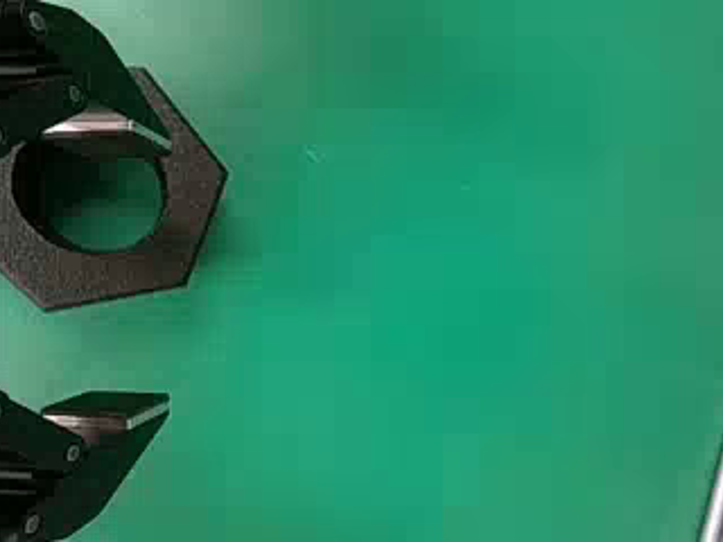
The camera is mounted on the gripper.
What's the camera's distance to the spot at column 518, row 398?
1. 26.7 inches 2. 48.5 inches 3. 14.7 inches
3
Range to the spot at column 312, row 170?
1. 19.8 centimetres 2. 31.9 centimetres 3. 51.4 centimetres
2
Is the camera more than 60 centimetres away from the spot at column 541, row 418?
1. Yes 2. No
2
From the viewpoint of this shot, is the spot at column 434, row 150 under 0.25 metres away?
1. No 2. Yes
1
